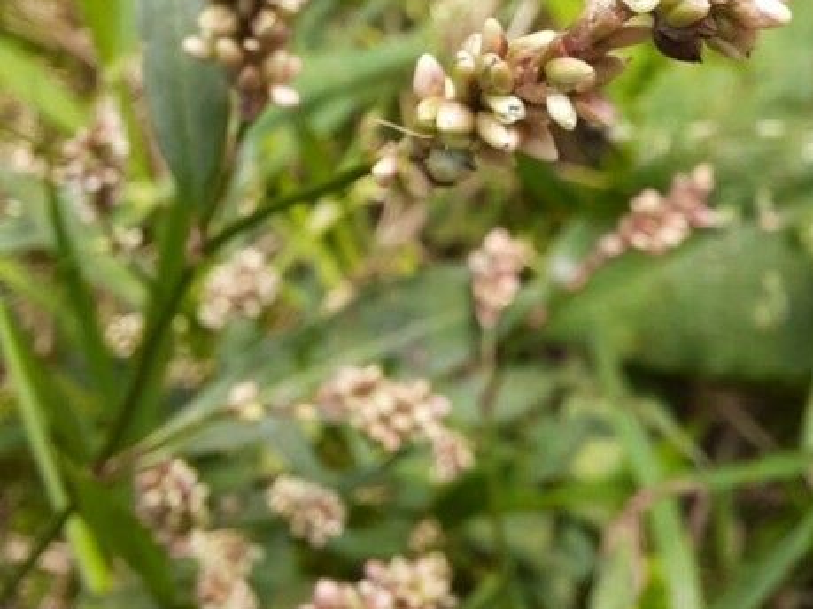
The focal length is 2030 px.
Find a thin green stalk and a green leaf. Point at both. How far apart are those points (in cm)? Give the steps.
Thin green stalk: at (284, 206), depth ≈ 13.4 cm
Green leaf: at (162, 38), depth ≈ 14.7 cm
Difference in the image plane ≈ 1.6 cm
Depth difference = 14.7 − 13.4 = 1.3 cm
Total distance = √(difference in the image plane² + depth difference²) = √(1.6² + 1.3²) = 2.1 cm
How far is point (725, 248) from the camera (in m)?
0.21
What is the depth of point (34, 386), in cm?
15.8
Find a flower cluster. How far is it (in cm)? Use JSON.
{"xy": [583, 53], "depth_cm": 11.4}
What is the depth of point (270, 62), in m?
0.13
